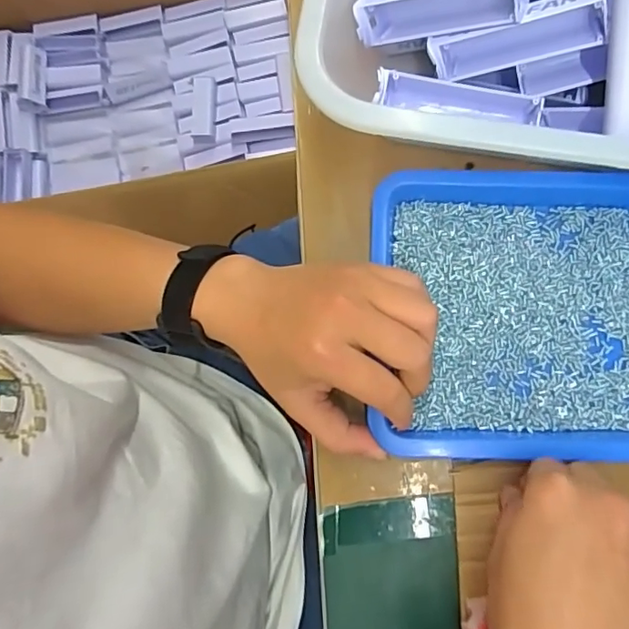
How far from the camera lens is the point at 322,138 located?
378 millimetres

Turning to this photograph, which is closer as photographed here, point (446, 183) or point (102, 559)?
point (102, 559)

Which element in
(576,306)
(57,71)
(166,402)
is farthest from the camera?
(57,71)

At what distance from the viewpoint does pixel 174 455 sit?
0.394 m

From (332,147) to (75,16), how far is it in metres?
0.728

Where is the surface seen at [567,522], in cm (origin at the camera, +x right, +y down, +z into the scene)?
(11.3, 9.1, 23.3)

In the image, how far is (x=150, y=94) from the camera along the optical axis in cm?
87.9

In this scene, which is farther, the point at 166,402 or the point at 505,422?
the point at 166,402

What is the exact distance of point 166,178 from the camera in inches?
29.49

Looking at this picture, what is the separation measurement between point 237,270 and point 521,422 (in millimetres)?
199

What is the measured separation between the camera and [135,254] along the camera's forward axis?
0.372 m

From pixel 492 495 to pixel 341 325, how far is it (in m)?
0.146

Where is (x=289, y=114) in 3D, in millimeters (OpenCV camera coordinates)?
(-31, -305, 792)

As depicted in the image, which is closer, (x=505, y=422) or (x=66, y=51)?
(x=505, y=422)

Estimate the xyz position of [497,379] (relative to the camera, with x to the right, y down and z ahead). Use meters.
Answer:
(0.117, 0.039, 0.328)

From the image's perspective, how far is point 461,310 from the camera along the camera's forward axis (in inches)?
13.05

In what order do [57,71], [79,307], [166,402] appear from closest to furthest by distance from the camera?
[79,307] < [166,402] < [57,71]

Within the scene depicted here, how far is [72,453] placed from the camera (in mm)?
290

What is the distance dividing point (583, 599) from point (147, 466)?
26.1 centimetres

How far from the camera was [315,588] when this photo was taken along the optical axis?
1.665 feet

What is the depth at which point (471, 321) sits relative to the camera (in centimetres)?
33.1

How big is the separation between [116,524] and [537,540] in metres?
0.220

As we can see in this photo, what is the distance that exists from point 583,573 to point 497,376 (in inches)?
5.02
